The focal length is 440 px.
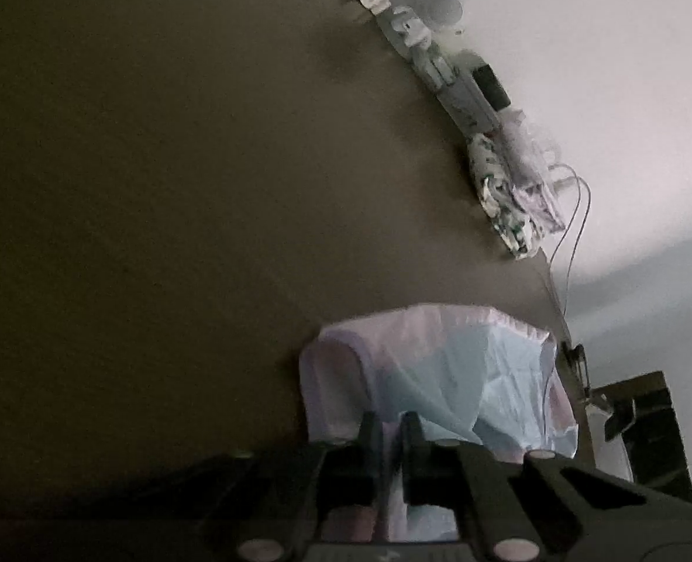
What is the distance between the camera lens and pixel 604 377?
128.8cm

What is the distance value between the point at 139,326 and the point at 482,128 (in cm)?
62.8

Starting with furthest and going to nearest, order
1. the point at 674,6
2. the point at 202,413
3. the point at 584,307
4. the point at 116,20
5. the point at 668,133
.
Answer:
the point at 584,307 > the point at 668,133 > the point at 674,6 > the point at 116,20 > the point at 202,413

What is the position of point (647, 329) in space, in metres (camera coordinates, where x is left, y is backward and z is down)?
(-0.952, -1.146, 0.136)

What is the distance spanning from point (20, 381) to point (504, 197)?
1.757 feet

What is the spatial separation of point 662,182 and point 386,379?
0.90 metres

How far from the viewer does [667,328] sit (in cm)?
113.9

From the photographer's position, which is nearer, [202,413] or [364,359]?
[202,413]

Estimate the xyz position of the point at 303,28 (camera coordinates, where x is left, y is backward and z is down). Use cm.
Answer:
(4.1, -32.9, -21.6)

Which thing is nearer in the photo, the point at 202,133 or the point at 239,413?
the point at 239,413

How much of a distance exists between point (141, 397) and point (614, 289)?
1190 mm

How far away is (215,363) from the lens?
14.6 centimetres

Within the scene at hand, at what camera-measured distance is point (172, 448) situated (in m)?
0.12

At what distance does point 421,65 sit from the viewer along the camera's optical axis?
1.895 ft

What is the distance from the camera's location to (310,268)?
21.1 centimetres

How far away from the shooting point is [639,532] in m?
0.05

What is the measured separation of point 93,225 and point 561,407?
506mm

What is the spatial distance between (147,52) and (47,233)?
0.372 feet

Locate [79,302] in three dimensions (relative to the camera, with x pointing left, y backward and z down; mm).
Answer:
(81, -114, 4)

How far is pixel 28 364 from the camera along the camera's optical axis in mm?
94

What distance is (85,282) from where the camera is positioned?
0.388ft

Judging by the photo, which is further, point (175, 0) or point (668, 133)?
point (668, 133)

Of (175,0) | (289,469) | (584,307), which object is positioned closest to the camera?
(289,469)
